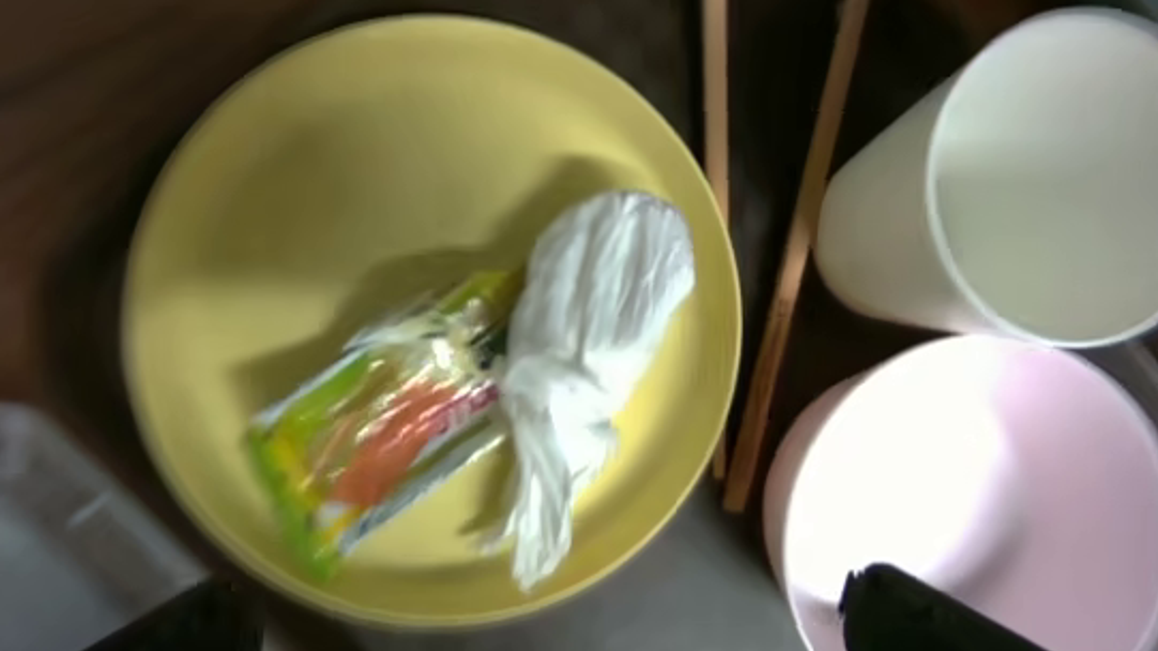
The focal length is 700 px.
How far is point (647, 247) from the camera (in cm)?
19.5
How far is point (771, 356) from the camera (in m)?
0.23
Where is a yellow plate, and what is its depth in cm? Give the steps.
Location: (337, 198)
Edge pixels: (123, 323), (741, 323)
Apparent size = 741 - 123 = 618 px
True size: about 18.8 cm
Depth = focal length * true size / apparent size = 700 * 18.8 / 618 = 21.3 cm
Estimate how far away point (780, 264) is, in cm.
23.7
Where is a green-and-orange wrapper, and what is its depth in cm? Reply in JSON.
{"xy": [379, 429], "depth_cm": 20.9}
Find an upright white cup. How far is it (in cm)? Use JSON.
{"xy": [1054, 178], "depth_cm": 18.7}
